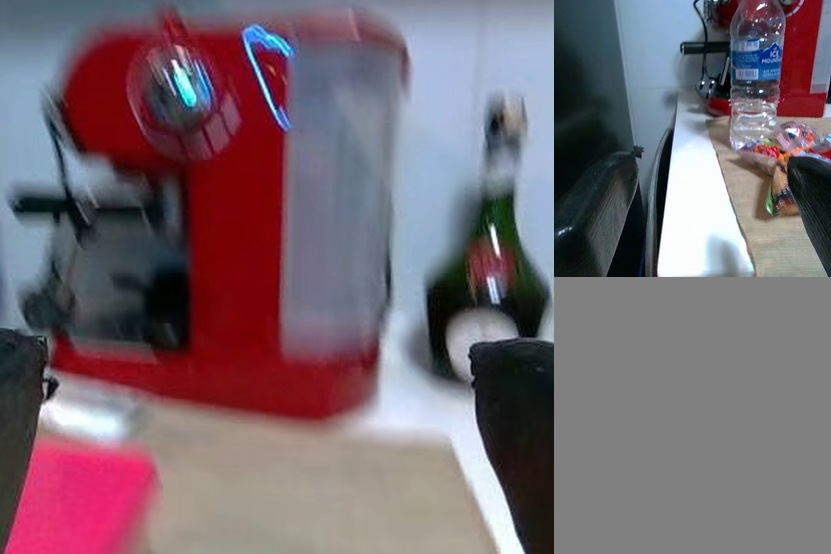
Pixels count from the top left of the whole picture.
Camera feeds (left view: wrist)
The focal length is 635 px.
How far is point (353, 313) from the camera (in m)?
0.439
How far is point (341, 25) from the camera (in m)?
0.401
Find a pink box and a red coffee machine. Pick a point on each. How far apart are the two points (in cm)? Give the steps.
Pink box: pixel (65, 542), depth ≈ 17.9 cm
Red coffee machine: pixel (229, 204), depth ≈ 42.9 cm
Difference in the image plane ≈ 14.0 cm
Depth difference = 42.9 - 17.9 = 25.0 cm
Distance = √(difference in the image plane² + depth difference²) = √(14.0² + 25.0²) = 28.7 cm
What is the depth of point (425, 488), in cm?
37.1
